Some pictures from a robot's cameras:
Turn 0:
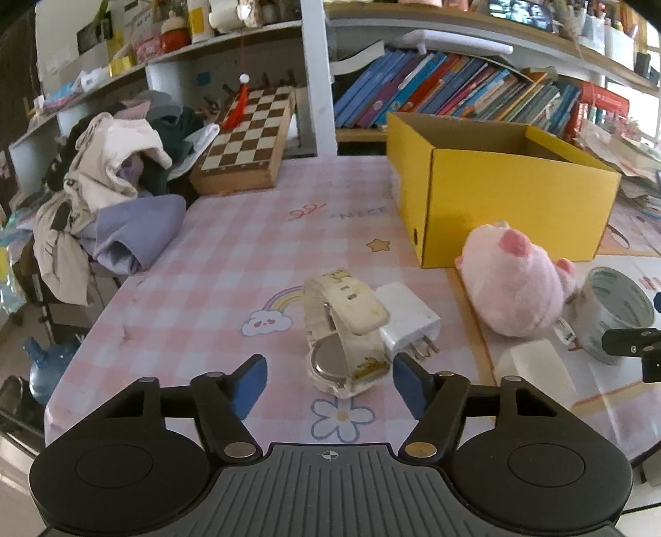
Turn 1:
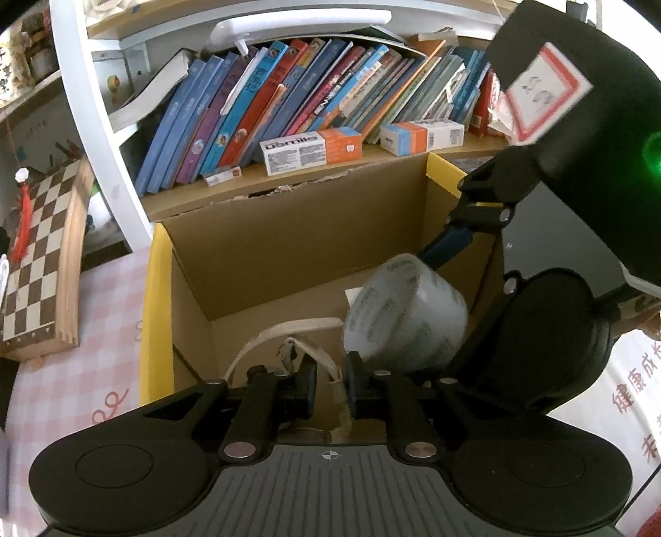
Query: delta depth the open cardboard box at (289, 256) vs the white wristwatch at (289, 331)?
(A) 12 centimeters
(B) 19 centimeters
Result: A
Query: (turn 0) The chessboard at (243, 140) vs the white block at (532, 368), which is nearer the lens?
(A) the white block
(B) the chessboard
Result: A
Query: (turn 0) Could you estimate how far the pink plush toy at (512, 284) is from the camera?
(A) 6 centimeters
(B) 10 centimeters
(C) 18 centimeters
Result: C
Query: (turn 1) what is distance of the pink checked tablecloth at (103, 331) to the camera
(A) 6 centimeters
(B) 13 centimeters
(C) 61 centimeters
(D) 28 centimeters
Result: D
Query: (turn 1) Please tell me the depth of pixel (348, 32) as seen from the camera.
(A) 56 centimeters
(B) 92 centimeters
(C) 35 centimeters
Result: C
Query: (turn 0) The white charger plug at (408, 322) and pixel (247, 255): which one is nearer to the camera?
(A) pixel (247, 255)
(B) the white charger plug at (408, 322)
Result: B
